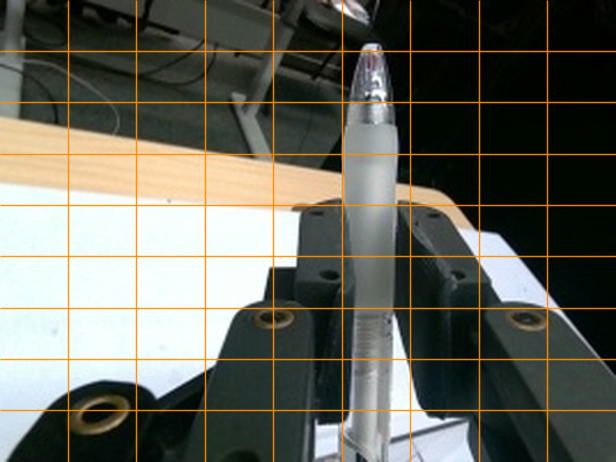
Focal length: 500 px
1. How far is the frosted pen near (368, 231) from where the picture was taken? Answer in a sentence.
The distance from the camera to the frosted pen near (368, 231) is 0.10 m.
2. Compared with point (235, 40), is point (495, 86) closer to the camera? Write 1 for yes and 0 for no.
1
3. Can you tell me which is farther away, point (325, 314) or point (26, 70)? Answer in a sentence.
Of point (325, 314) and point (26, 70), the one with the larger depth is point (26, 70).
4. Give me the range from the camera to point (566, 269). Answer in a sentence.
Point (566, 269) appears at a camera distance of 1.08 m.
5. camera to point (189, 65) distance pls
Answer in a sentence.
The camera depth at point (189, 65) is 2.03 m.
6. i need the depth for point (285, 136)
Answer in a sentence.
The distance from the camera to point (285, 136) is 1.91 m.
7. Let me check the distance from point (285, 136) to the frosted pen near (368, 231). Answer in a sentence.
The distance separating point (285, 136) and the frosted pen near (368, 231) is roughly 1.85 m.
